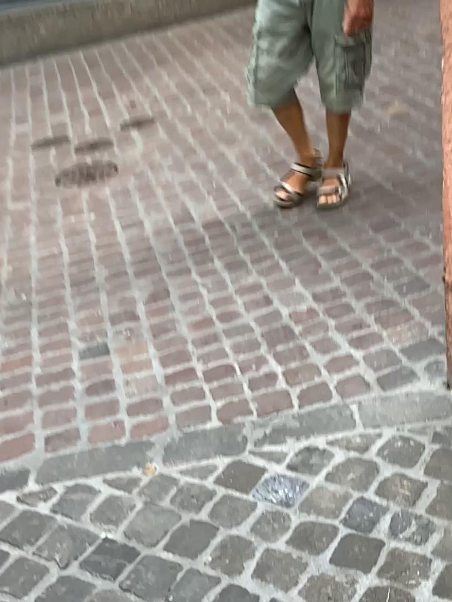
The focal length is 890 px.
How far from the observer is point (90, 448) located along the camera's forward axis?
2.27m

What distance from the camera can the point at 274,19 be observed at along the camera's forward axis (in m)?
3.07

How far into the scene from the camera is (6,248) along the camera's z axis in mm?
3785

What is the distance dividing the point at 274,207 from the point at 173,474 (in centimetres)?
168

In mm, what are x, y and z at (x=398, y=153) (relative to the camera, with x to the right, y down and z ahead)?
(739, -632, 3793)

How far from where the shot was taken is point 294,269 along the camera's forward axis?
2.99 m

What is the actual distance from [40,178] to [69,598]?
3.23 metres

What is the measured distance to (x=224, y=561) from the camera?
1817 mm

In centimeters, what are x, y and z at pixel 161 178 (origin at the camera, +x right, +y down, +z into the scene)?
(-30, -58, 424)

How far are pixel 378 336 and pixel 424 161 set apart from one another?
1.42 m

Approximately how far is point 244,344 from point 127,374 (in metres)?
0.35

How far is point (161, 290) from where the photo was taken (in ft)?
10.0

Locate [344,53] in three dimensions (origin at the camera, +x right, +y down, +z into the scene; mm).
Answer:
(405, -842, 3045)

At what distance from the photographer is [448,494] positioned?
1849mm

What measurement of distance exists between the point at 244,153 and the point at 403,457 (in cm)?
258

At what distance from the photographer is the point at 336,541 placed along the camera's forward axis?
180 centimetres

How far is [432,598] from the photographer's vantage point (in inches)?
63.8
